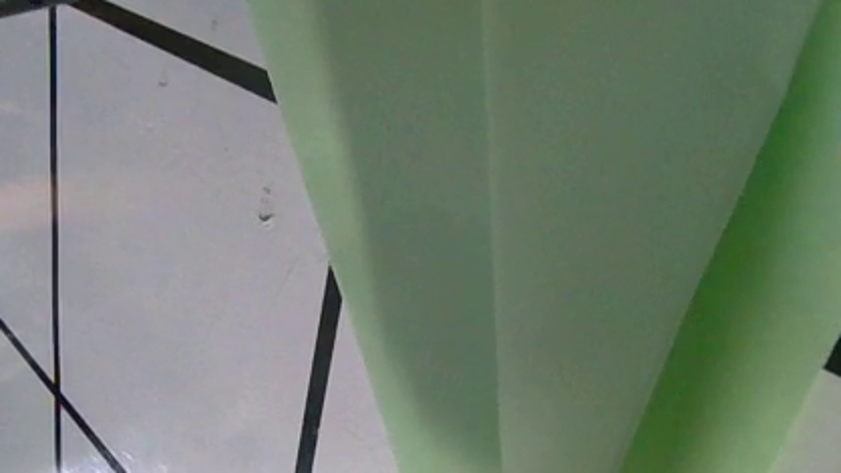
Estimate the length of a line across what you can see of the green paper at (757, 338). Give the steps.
Real size ≈ 1.2 cm
Edge pixels: (692, 306), (818, 369)
Apparent size = √((818 - 692)² + (369 - 306)²) = 141 px
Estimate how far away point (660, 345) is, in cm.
7.6
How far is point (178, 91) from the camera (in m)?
0.134
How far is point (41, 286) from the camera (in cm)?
20.3
